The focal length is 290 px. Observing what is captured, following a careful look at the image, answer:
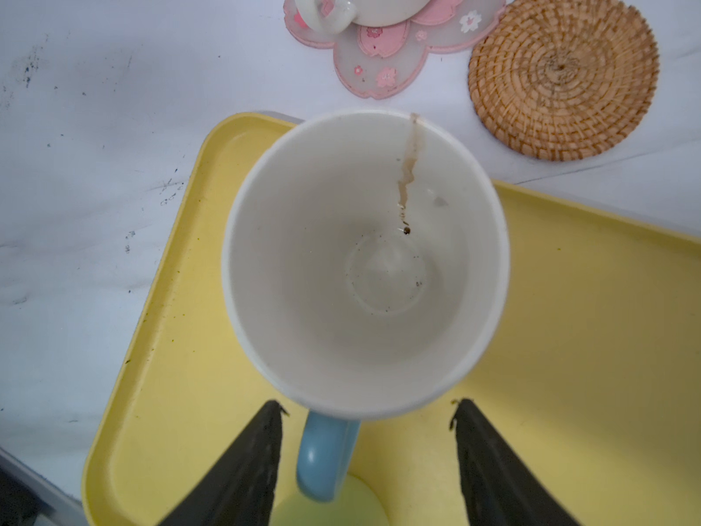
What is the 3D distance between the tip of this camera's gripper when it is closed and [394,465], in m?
0.104

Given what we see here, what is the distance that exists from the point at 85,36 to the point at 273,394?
0.324m

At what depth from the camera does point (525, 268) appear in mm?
167

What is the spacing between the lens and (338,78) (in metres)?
0.204

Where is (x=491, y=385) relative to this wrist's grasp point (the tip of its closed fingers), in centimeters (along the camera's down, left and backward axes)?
(1.9, -7.7, -7.1)

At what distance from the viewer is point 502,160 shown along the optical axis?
17.7cm

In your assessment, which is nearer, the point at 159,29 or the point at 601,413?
the point at 601,413

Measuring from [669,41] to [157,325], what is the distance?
368 mm

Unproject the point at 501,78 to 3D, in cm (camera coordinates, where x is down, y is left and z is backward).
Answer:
(-11.0, -9.6, -17.7)

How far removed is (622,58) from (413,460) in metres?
0.254

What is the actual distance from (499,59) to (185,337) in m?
0.270

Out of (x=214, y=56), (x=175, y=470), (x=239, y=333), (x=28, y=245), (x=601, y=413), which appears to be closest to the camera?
(x=239, y=333)

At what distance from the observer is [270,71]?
21.7 cm

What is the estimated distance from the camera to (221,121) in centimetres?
20.2

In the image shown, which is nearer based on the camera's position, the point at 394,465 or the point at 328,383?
the point at 328,383

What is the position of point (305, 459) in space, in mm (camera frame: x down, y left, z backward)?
(56, 14, -93)

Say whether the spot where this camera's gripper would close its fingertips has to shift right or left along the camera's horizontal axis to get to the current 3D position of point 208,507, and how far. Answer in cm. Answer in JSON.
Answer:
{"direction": "left", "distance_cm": 3.2}

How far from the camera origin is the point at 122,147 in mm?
239

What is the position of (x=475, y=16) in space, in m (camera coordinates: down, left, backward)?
(-0.153, -0.083, -0.183)

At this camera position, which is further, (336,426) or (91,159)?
(91,159)

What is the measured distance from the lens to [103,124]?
0.802 ft

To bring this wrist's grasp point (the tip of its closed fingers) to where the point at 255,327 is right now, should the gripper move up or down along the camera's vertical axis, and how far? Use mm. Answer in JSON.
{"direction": "up", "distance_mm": 28}

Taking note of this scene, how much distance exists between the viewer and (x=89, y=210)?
0.240m

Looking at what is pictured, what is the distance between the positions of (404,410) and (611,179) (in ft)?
0.602

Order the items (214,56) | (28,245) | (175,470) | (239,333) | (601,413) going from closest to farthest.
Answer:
(239,333)
(601,413)
(175,470)
(214,56)
(28,245)

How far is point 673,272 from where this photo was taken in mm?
151

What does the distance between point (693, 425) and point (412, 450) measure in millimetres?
144
